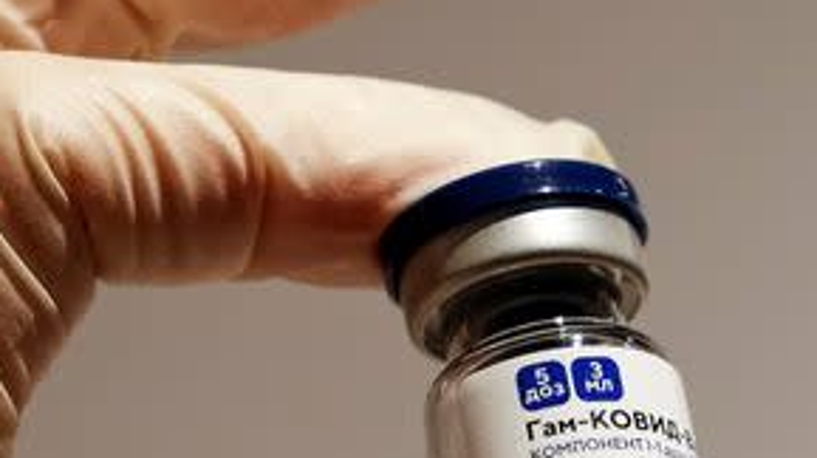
Seen from the camera, the blue vial cap lies at a depth of 24.4 cm.
From the camera, point 145,29 is more distant than the vaccine vial at pixel 561,436 by 6.4 cm.
A straight line from the vaccine vial at pixel 561,436 to the blue vial cap at pixel 507,202 would be 2.3 cm long.
The distance between the lens and point 442,312 is 25.0 cm.
Measured from the camera, point 207,111 is 26.5 cm away.
The distance from the camera to point 496,306 is 24.8 cm.
